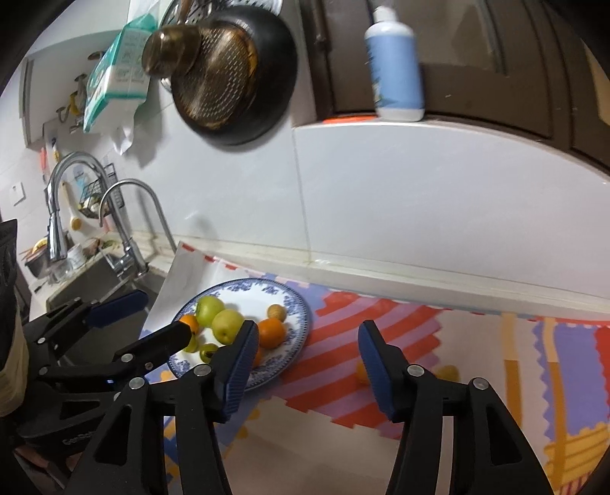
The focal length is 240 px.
(1) Distance of the point at (420, 92) from the lens? (in centimetres) Answer in JSON.
Solution: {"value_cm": 19.7}
(2) In terms of distance to the camera, which is greater: the point at (480, 126) or the point at (189, 219)? Answer in JSON.
Solution: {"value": "point at (189, 219)"}
(3) Is the point at (352, 284) nearer to the camera than the point at (303, 431), or the other way round? Answer in JSON.
Solution: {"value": "point at (303, 431)"}
(4) Less than 40 cm from the camera: is that where the point at (386, 241) is? Answer in JSON.
Solution: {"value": true}
(5) Give an estimate of the distance between the point at (303, 431) and the point at (189, 219). (in centimetres) Answer in JSON.
Solution: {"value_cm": 46.2}
(6) Is distance camera to the point at (349, 172) smaller than 20 cm? Answer in JSON.
Solution: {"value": false}
(7) How much is the distance from the point at (420, 92) to the point at (352, 284)? (in centimetres) Answer in JSON.
Solution: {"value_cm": 28.5}
